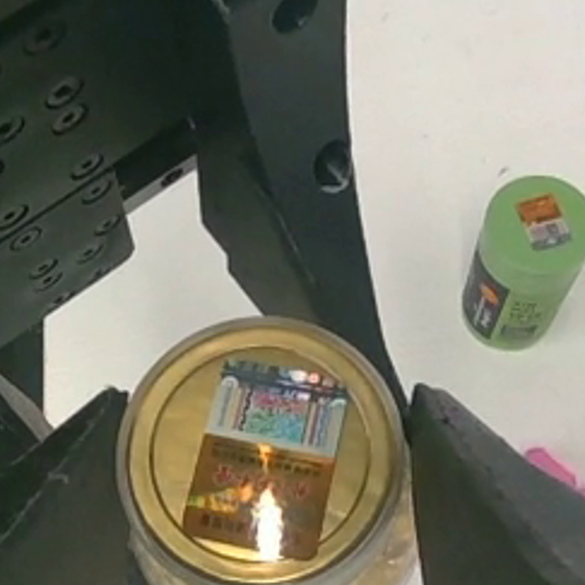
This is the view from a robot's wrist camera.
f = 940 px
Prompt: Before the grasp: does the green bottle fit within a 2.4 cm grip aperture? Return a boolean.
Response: False

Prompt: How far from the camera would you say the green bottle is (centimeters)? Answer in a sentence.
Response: The distance from the camera to the green bottle is 41.5 cm.

